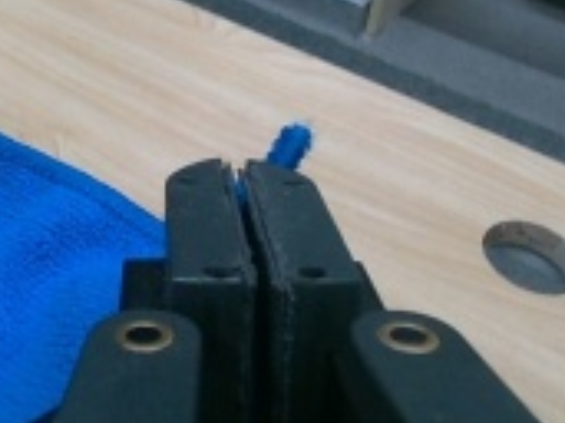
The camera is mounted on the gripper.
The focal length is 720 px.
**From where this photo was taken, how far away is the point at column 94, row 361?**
Approx. 6.5 centimeters.

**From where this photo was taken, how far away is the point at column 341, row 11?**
Approx. 163.7 centimeters.

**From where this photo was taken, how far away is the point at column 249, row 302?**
Approx. 7.8 centimeters.

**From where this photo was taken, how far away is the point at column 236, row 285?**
Approx. 7.8 centimeters.

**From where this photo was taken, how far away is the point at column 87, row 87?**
Approx. 43.7 centimeters.

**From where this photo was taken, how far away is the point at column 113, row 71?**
Approx. 45.2 centimeters.

